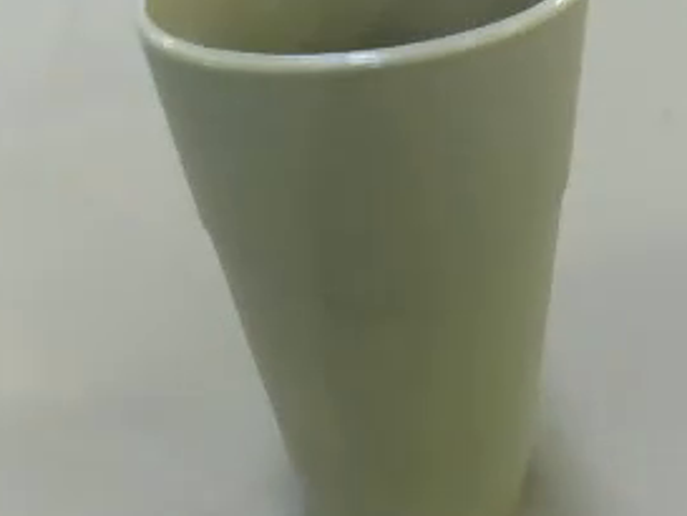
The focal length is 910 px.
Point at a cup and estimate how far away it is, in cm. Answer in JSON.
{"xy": [368, 59], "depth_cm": 13.1}
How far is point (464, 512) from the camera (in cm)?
23.2
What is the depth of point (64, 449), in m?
0.294
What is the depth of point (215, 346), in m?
0.322
